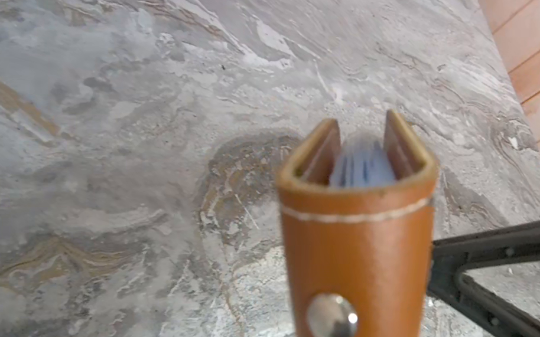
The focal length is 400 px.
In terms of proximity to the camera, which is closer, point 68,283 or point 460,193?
point 68,283

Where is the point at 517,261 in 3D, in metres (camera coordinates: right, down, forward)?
(0.091, 0.031, 0.128)

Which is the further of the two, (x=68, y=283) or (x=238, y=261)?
(x=238, y=261)

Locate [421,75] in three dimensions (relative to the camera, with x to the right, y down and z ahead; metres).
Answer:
(0.174, -0.099, 0.445)

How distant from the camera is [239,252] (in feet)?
0.85

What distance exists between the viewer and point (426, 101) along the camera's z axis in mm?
431

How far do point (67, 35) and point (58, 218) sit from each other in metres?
0.11

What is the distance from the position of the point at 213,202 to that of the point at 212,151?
34 mm

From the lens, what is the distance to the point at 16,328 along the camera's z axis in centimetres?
20.0

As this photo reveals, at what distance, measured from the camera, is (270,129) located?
313 mm

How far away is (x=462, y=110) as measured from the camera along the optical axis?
1.513 ft

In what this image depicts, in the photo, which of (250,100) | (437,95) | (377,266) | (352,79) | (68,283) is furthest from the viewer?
(437,95)

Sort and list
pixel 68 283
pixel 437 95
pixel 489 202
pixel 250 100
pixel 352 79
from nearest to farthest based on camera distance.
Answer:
pixel 68 283 → pixel 250 100 → pixel 352 79 → pixel 489 202 → pixel 437 95

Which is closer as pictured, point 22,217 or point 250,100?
point 22,217

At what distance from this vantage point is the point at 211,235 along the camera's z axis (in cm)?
25.6

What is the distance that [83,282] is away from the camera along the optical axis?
0.22 meters

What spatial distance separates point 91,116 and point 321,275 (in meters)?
0.24

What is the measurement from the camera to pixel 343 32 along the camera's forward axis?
0.41 meters

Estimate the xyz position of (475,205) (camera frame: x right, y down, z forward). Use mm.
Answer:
(224, 36, 398)

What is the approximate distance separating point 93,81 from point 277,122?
0.12 metres

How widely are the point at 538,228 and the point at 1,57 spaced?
0.27 m

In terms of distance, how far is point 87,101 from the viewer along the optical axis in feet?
0.86

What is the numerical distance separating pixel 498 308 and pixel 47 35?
273mm
